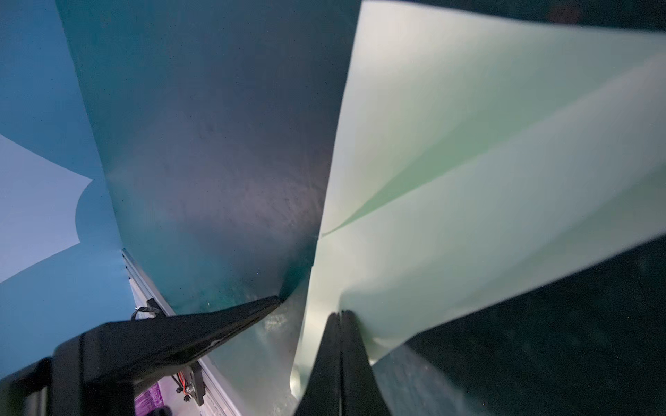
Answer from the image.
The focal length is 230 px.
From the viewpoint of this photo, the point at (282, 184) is 117 millimetres away.
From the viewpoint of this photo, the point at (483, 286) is 68 millimetres away.
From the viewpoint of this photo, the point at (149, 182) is 273 millimetres away.
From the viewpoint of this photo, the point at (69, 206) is 463 millimetres away.
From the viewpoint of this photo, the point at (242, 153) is 134 millimetres away.
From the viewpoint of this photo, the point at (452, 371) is 82 millimetres away.
